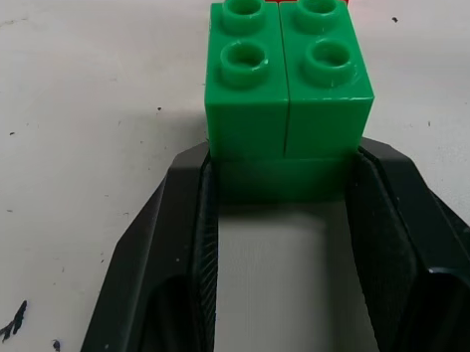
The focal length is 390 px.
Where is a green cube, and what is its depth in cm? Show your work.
Pixel: (331, 94)
Edge pixels: (288, 76), (366, 73)
Size in pixels = sqrt((366 - 288)^2 + (76 - 73)^2) = 78 px
Actual size ≈ 1.6 cm
Distance from the camera = focal length * actual size / size in pixels = 390 * 1.6 / 78 = 8.0 cm
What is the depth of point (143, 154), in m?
0.10
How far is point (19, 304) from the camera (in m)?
0.08
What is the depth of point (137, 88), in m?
0.12
